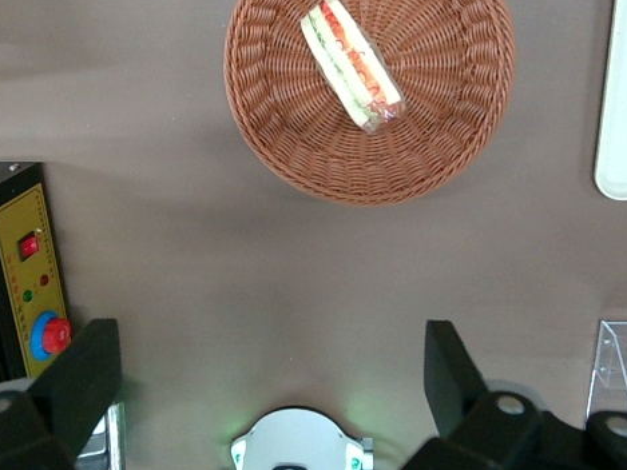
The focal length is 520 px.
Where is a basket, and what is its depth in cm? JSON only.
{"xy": [273, 120], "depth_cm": 58.3}
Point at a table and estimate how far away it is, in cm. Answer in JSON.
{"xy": [153, 237], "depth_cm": 66.2}
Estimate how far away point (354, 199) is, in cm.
56.9
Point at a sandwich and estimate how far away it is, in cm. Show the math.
Pixel: (350, 62)
Edge pixels: (325, 78), (374, 47)
Span in the image = √((374 - 325)² + (78 - 47)²) = 58 px
Actual span ≈ 5.4 cm
Depth = focal length × actual span / span in the image = 520 × 5.4 / 58 = 48.4 cm
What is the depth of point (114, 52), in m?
0.593
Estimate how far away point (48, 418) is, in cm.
11.1
